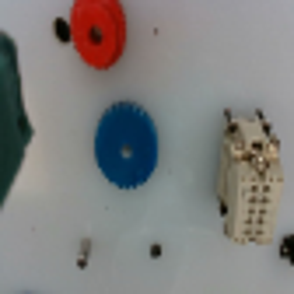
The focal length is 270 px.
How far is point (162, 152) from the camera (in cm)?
25.9
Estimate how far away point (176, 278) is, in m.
0.30
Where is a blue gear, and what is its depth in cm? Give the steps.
Pixel: (127, 141)
Endpoints: (126, 103), (126, 187)
Apparent size = 187 − 103 = 84 px
Real size ≈ 8.5 cm
Distance from the camera = focal length × real size ÷ apparent size = 270 × 8.5 ÷ 84 = 27.3 cm
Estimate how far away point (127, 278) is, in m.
0.31
